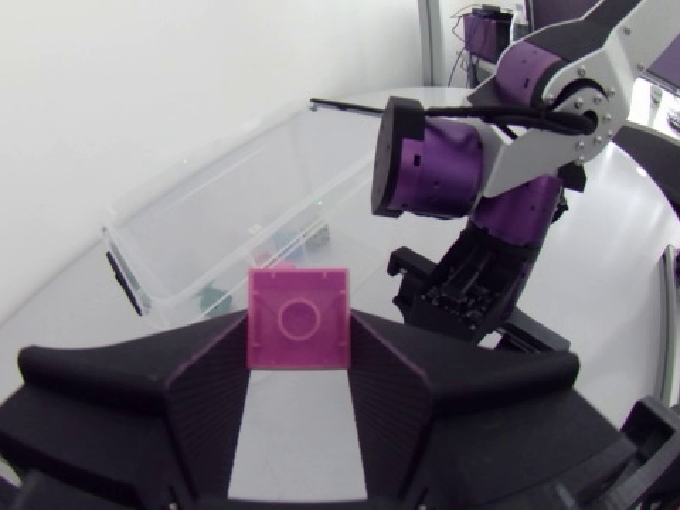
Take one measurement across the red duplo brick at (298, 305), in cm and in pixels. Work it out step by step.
Physical size ≈ 3.2 cm
Edge pixels: (298, 268), (298, 369)
Apparent size = 369 − 268 = 101 px
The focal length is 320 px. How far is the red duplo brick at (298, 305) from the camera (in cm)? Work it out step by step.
Depth = focal length × physical size / apparent size = 320 × 3.2 / 101 = 10.1 cm
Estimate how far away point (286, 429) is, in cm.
25.9
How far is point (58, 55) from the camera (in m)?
0.376
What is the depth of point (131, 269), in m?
0.207
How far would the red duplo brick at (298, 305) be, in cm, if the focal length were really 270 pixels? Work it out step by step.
Depth = focal length × physical size / apparent size = 270 × 3.2 / 101 = 8.6 cm
